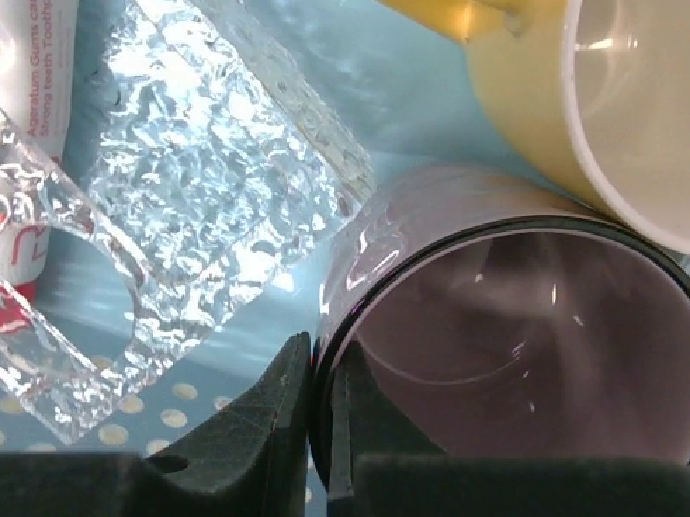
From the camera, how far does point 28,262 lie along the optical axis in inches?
7.71

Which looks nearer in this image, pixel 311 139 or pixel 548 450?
pixel 311 139

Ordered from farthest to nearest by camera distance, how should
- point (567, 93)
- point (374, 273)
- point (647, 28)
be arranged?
point (647, 28)
point (374, 273)
point (567, 93)

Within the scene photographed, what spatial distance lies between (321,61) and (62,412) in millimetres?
129

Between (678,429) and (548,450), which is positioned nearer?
(678,429)

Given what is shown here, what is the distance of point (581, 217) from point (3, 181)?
0.390ft

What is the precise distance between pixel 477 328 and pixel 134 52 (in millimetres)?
140

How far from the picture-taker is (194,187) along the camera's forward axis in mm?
211

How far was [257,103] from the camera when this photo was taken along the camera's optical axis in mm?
122

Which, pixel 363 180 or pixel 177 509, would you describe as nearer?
pixel 177 509

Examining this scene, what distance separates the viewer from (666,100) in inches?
7.03

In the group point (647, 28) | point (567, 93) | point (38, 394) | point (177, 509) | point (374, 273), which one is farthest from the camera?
point (647, 28)

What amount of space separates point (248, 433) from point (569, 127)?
0.07 m

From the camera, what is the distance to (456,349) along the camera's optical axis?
19.0 cm

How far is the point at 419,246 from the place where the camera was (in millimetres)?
117

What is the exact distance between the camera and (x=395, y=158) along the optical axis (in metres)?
0.21

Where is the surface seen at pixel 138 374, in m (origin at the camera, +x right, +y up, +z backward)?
(-0.049, -0.027, -0.144)

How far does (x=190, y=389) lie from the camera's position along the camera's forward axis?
0.21 m

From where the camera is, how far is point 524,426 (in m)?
0.17

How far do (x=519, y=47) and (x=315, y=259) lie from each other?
12.0 cm

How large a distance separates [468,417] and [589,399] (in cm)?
3.4

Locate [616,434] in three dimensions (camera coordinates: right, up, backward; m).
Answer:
(0.067, -0.044, -0.149)

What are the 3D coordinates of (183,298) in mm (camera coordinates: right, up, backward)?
(-36, -9, -137)
